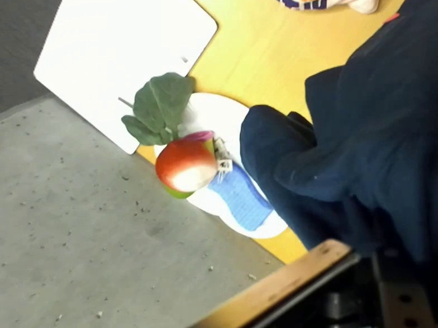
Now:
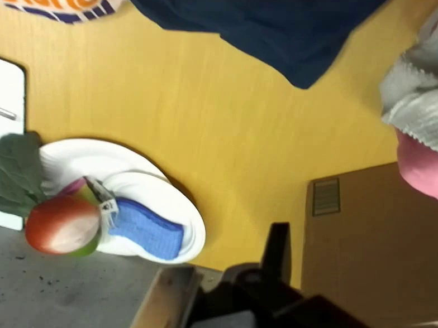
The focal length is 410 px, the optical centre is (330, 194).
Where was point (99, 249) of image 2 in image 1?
[190, 197]
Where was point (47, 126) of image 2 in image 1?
[207, 78]
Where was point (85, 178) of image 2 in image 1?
[212, 133]
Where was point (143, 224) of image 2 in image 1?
[241, 191]
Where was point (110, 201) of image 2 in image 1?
[228, 160]
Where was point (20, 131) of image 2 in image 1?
[183, 74]
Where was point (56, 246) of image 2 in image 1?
[177, 182]
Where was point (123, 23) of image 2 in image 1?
[320, 23]
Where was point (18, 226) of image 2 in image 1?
[130, 151]
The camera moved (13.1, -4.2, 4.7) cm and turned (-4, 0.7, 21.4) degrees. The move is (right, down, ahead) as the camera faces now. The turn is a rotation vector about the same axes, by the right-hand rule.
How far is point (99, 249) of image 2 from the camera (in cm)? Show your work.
Match in image 1: (190, 197)
Lens distortion: small
Without the rotation = (190, 197) rotated by (4, -0.7, -21.4) degrees = (190, 221)
Disparity in x = 190 - 99 = 91 px
Pixels from centre = 190 - 330 = -140 px
Depth = (focal length * move right - pixels from centre * move ahead) / disparity = (410 * 13.1 - (-140) * 4.7) / 91 = (5371 - (-658)) / 91 = 6029 / 91 = 66.3 cm
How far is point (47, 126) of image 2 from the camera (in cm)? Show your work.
Match in image 1: (207, 78)
Lens distortion: small
Without the rotation = (207, 78) rotated by (4, -0.7, -21.4) degrees = (159, 102)
Disparity in x = 159 - 47 = 112 px
Pixels from centre = 159 - 330 = -171 px
Depth = (focal length * move right - pixels from centre * move ahead) / disparity = (410 * 13.1 - (-171) * 4.7) / 112 = (5371 - (-803.7)) / 112 = 6174.7 / 112 = 55.1 cm
